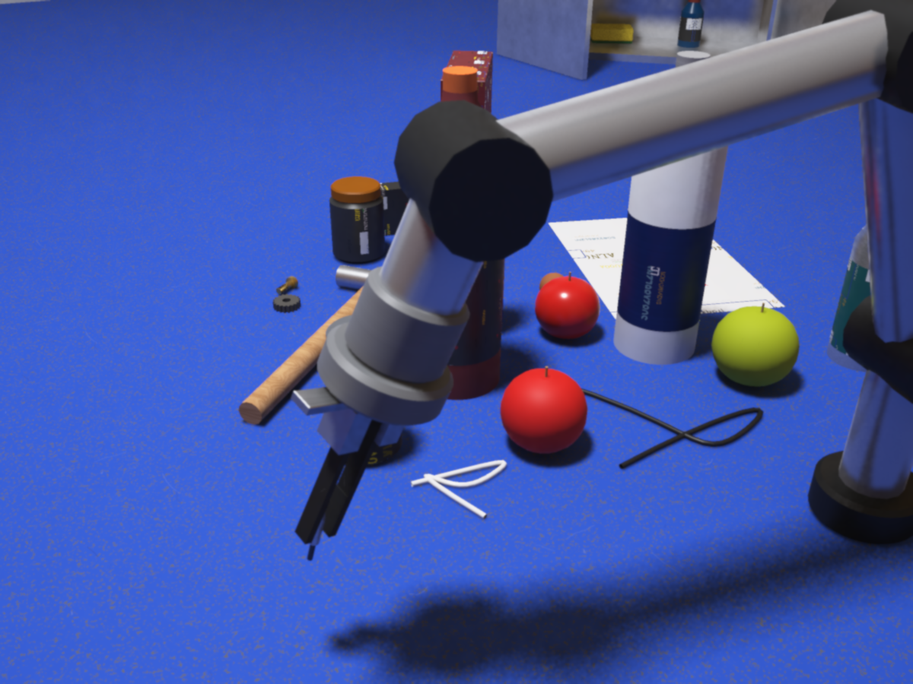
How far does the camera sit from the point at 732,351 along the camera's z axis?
0.875m

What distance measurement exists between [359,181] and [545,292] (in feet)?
1.050

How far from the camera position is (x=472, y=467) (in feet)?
2.565

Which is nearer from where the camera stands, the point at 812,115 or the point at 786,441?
the point at 812,115

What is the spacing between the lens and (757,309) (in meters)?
0.887

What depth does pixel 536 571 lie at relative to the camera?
679 mm

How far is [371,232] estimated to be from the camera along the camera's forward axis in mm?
1133

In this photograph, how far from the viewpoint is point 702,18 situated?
2218 millimetres

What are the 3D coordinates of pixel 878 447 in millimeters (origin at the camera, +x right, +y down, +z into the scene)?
(324, 81, 683)

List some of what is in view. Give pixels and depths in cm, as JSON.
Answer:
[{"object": "bottle", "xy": [668, 254], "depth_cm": 88.0}]

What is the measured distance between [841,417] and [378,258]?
59.5 cm

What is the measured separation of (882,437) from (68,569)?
62.7cm

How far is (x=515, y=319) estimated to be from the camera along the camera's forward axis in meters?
1.028

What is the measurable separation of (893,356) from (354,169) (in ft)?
3.319

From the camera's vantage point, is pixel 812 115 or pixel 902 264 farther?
pixel 902 264

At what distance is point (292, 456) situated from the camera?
2.627 ft

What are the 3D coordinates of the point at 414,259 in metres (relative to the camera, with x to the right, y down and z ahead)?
(-0.022, -0.043, 0.468)

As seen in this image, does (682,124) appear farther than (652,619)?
No
